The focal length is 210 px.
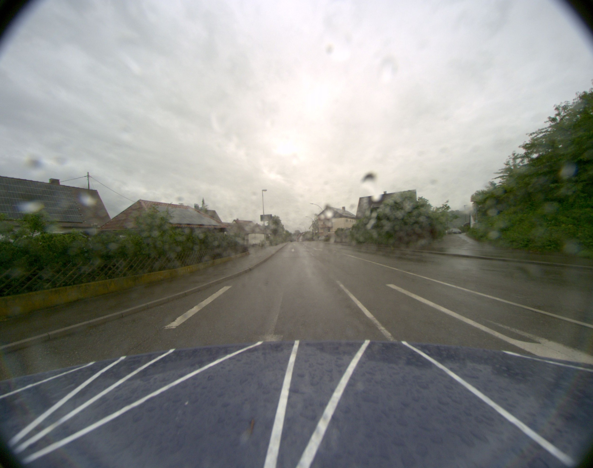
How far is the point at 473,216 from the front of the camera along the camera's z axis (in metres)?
30.1

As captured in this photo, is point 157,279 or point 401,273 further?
point 401,273

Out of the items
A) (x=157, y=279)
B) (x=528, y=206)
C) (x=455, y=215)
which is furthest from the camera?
(x=455, y=215)

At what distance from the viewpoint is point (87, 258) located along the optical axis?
5765mm

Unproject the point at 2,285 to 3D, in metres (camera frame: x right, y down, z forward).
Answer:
(-6.32, 1.05, 4.47)

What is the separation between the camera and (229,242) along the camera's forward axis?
13633 mm

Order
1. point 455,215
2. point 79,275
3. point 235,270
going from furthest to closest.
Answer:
point 455,215 > point 235,270 > point 79,275

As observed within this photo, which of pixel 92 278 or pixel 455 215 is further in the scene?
pixel 455 215

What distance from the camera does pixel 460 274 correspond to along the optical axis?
312 inches

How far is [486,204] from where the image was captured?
25.9 metres

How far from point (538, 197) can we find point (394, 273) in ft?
47.1

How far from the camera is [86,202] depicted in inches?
937

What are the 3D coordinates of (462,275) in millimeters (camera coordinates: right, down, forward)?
(6178, 1456, 7785)

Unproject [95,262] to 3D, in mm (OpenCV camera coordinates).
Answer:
(-5684, 727, 5847)

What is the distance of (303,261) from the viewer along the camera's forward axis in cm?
1346

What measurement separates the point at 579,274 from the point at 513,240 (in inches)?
268

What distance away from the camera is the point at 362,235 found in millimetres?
28314

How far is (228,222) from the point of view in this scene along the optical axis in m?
40.7

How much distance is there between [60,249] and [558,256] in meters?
19.3

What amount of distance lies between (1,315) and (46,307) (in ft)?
2.06

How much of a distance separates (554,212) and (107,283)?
70.6 ft

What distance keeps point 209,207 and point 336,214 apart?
130ft

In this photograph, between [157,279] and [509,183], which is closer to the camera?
[157,279]
